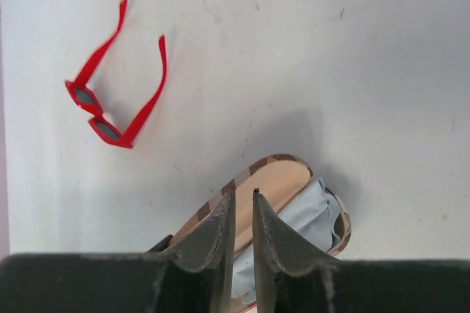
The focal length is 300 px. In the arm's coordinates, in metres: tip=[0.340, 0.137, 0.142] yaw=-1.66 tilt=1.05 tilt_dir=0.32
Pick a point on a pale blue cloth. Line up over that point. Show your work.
Pale blue cloth: at (311, 211)
Spot straight below the gripper: (322, 189)
Offset right in the image: about -0.010 m
Offset up in the image: about -0.020 m
Image right, in the arm's axes = (cos(yaw), sin(yaw)) = (cos(-1.66), sin(-1.66)) = (-0.089, -0.996)
Image up, in the arm's axes = (-sin(yaw), cos(yaw)) = (0.996, -0.089)
Move = offset right * image right + offset up * image up = -0.010 * (-0.089, -0.996) + (-0.020) * (0.996, -0.089) = (-0.019, 0.012) m
Goal = tip + move = (0.340, 0.137) + (-0.019, 0.012) = (0.321, 0.149) m
Distance to move = sqrt((-0.019)^2 + 0.012^2) = 0.022 m
Already lined up (within 0.02 m)? 0.022 >= 0.02, so no
